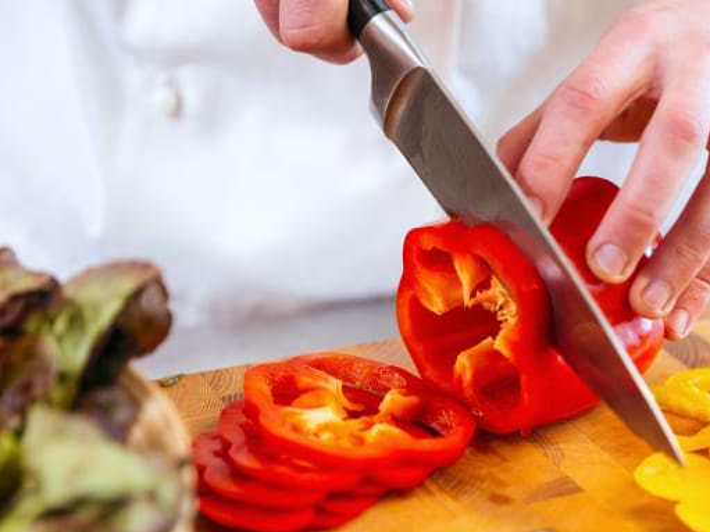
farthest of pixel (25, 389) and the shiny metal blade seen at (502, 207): shiny metal blade seen at (502, 207)
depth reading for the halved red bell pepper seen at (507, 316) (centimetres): 74.8
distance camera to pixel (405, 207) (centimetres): 93.1
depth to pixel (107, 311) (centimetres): 62.0
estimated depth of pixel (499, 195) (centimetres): 72.6
